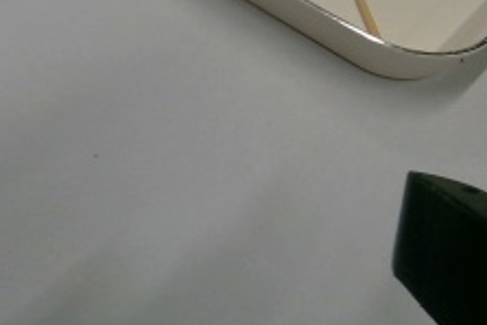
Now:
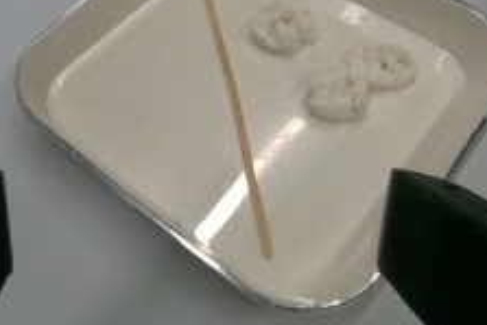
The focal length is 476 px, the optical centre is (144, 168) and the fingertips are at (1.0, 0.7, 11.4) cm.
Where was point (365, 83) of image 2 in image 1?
out of view
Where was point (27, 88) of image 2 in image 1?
out of view
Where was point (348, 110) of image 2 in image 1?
out of view
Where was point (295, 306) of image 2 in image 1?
[420, 50]
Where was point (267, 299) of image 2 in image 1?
[395, 43]
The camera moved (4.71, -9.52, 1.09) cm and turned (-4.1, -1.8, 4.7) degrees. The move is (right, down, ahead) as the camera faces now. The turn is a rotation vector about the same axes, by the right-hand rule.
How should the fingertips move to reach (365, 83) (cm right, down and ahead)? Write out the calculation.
Match in image 1: out of view, so can't triangulate
Depth ≈ 18.0 cm
Right of the camera = (x − centre x) × depth / focal length = (365 − 144) × 18.0 / 476 = 8.4 cm
Down from the camera = (y − centre y) × depth / focal length = (83 − 168) × 18.0 / 476 = -3.2 cm
Offset = (right, down, depth) − fingertips = (8.4, -3.2, 18.0) − (1.0, 0.7, 11.4) = (7.4, -3.9, 6.6) cm
If I closed now, would that point be between the fingertips? no
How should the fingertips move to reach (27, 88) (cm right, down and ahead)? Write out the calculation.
Match in image 1: out of view, so can't triangulate
Depth ≈ 18.4 cm
Right of the camera = (x − centre x) × depth / focal length = (27 − 144) × 18.4 / 476 = -4.5 cm
Down from the camera = (y − centre y) × depth / focal length = (88 − 168) × 18.4 / 476 = -3.1 cm
Offset = (right, down, depth) − fingertips = (-4.5, -3.1, 18.4) − (1.0, 0.7, 11.4) = (-5.5, -3.8, 7.0) cm
If I closed now, would that point be between the fingertips? no
